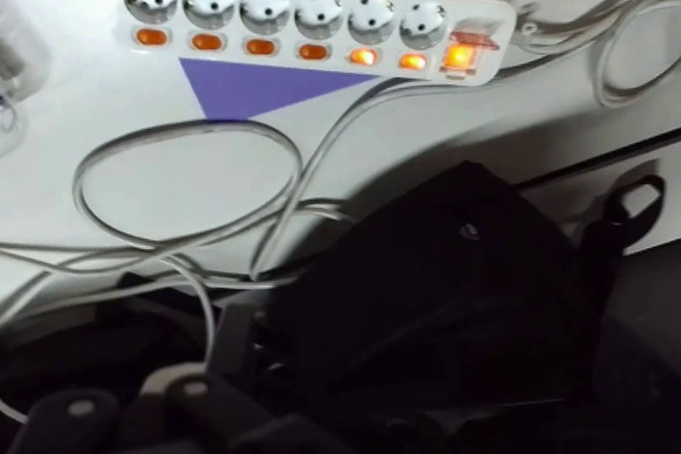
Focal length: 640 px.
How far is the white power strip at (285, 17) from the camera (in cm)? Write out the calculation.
True span ≈ 30.6 cm
Endpoints: (120, 2), (510, 38)
Span in the image = √((510 - 120)² + (38 - 2)²) = 392 px
Depth = focal length × true span / span in the image = 640 × 30.6 / 392 = 50.0 cm
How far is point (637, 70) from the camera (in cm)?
59.8
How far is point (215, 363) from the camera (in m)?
0.125
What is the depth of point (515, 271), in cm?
55.5
